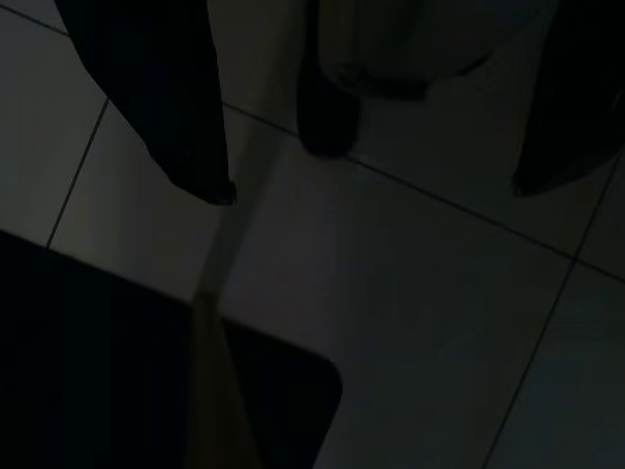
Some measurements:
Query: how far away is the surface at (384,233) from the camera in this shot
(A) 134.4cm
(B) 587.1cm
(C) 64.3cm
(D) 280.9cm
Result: (C) 64.3cm
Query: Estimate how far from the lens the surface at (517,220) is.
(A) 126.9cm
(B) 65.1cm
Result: (B) 65.1cm
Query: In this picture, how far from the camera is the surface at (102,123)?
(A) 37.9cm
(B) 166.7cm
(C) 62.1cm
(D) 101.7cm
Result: (C) 62.1cm
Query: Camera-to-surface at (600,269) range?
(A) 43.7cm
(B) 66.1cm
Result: (B) 66.1cm
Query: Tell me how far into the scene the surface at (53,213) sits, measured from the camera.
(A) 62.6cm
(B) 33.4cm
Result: (A) 62.6cm
